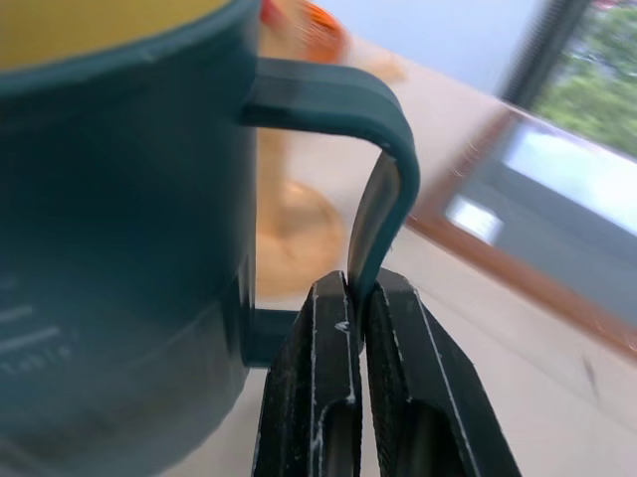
Quick check: how far is the spot at x=625, y=341 from the spot at x=287, y=68? Give it in cm. Answer: Straight line: 32.6 cm.
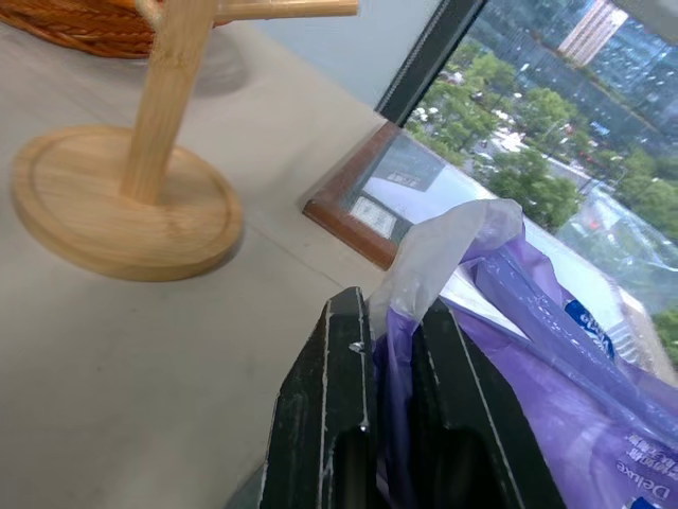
Quick check: how far is the spot at x=198, y=316 from the purple plastic package at x=594, y=444? Give it in cm. Answer: Straight line: 18.4 cm.
